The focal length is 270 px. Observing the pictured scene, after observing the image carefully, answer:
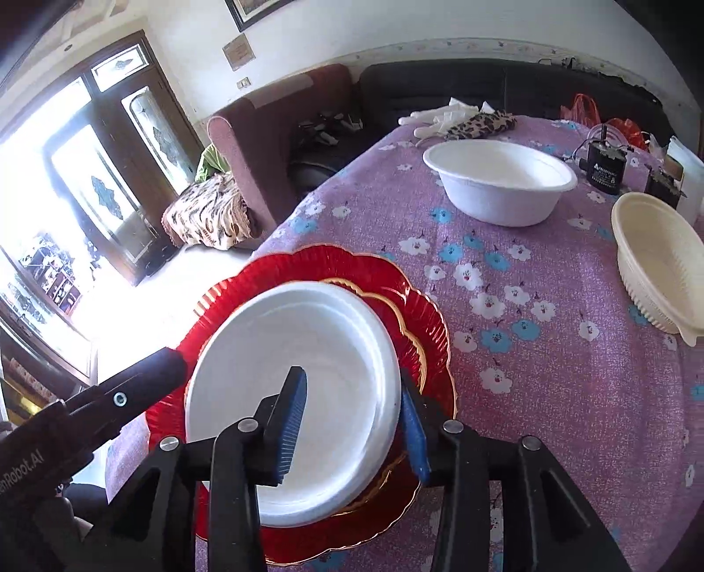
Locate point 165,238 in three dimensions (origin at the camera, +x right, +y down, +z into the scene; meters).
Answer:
(-1.916, -0.682, 2.309)

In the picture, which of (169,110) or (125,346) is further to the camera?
(169,110)

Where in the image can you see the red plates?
(423, 308)

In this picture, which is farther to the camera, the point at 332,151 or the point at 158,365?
the point at 332,151

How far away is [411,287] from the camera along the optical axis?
15.1cm

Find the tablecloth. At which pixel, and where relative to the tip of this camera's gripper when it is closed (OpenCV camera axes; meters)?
(550, 396), offset (0.123, 0.020, -0.006)

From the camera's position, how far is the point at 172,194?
2.349m

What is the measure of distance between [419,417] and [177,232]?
100.72 inches

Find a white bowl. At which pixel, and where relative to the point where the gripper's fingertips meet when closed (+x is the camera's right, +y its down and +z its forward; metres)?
(500, 185), offset (0.108, -0.121, 0.028)

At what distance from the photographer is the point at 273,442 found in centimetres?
7.2

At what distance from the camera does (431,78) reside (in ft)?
3.166

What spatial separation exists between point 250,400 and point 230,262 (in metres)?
1.801

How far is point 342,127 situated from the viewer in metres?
1.169

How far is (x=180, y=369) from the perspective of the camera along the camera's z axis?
0.099 meters

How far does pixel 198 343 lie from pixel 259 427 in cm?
14.3

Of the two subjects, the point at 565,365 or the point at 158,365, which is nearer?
the point at 158,365

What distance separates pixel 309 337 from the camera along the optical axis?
0.158m

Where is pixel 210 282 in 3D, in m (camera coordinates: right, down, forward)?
(-0.935, -0.143, 1.678)

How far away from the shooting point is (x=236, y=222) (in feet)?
4.628

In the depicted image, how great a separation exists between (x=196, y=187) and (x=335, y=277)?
253.7 cm

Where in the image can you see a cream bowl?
(656, 260)
